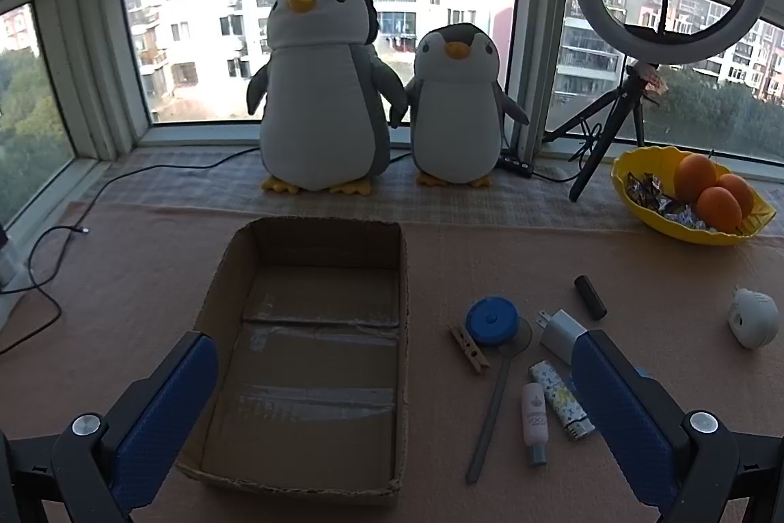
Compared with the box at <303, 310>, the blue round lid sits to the right in the photo.
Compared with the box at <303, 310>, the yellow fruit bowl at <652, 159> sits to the right in the photo.
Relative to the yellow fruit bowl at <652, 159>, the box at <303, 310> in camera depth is closer.
